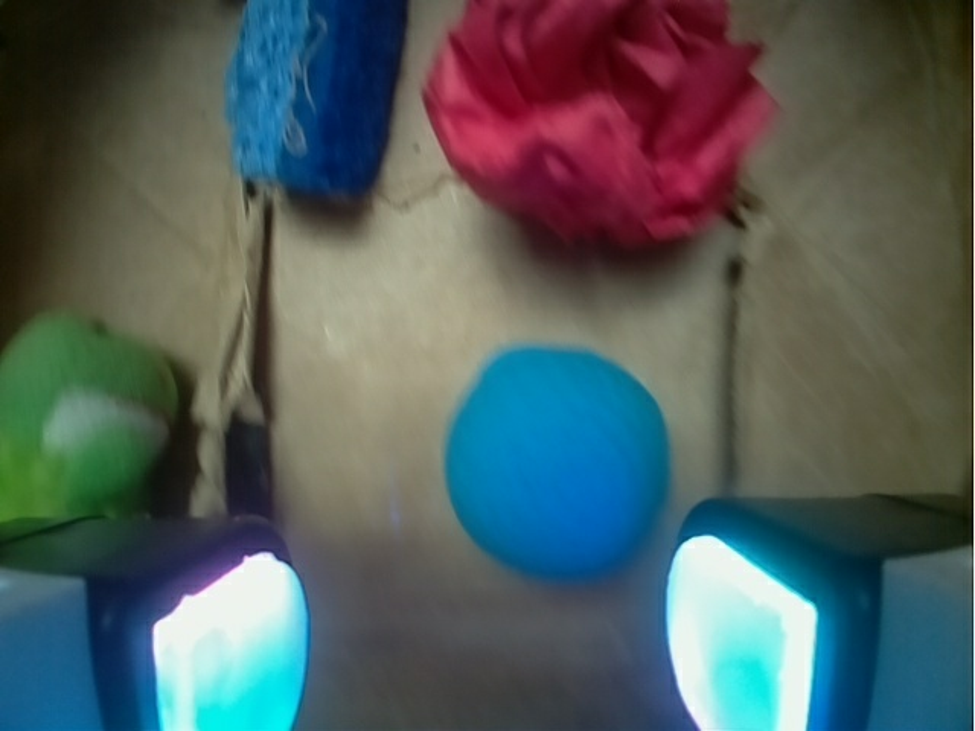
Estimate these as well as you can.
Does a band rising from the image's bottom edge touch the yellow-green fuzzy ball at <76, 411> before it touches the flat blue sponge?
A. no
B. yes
B
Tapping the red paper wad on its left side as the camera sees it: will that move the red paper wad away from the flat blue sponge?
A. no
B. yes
B
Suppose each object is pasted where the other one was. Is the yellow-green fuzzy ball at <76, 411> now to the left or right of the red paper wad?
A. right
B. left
A
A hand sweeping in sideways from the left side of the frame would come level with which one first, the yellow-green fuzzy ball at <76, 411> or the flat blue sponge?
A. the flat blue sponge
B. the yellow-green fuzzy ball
B
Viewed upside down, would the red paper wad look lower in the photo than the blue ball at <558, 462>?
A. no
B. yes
B
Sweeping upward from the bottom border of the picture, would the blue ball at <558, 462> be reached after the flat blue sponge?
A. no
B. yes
A
